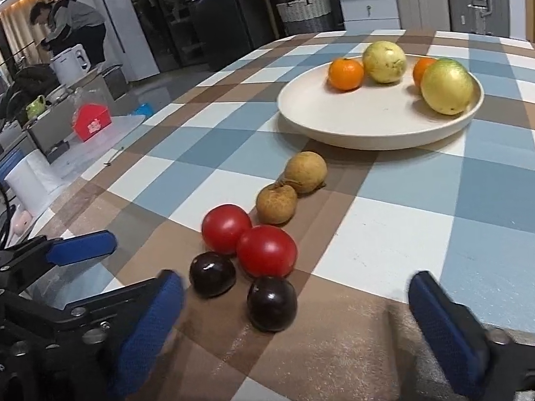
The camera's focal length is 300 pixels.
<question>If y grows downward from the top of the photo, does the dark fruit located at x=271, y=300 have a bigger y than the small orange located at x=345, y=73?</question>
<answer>yes</answer>
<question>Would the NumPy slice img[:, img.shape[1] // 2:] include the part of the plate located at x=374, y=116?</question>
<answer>yes</answer>
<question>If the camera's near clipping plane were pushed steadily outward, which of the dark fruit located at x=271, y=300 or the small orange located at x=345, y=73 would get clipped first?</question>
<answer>the dark fruit</answer>
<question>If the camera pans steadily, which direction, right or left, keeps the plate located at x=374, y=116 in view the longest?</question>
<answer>right</answer>
